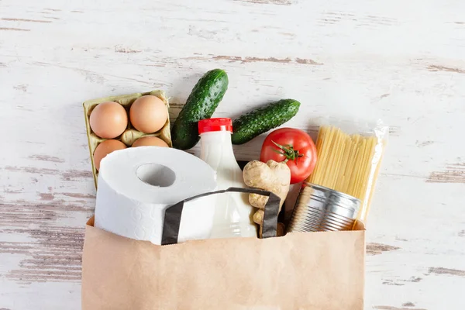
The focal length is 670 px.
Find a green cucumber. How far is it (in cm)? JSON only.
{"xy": [198, 108], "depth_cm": 75.4}
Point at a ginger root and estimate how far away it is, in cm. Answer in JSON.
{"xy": [266, 182], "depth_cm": 71.3}
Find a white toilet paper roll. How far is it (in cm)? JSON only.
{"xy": [153, 193], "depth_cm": 64.9}
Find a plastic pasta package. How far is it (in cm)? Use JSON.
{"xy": [350, 160], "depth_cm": 77.6}
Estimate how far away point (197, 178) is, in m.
0.677
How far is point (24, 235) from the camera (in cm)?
81.0
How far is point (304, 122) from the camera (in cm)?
81.0
